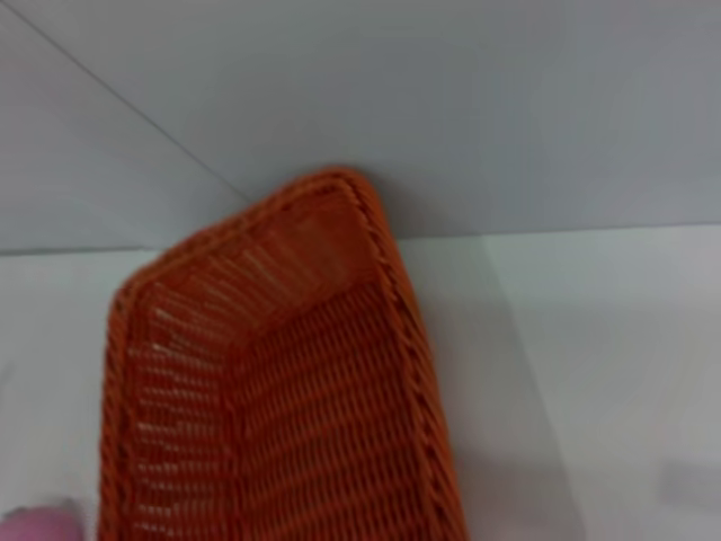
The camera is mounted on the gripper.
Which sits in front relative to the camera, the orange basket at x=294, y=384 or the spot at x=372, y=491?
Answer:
The spot at x=372, y=491.
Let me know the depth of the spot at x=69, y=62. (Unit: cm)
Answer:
35.4cm.
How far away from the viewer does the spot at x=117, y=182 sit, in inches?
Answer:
19.0in.
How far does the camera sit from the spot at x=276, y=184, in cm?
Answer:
43.4cm.
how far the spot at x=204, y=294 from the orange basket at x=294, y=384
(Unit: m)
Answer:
0.088m.
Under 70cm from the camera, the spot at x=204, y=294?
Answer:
Yes.
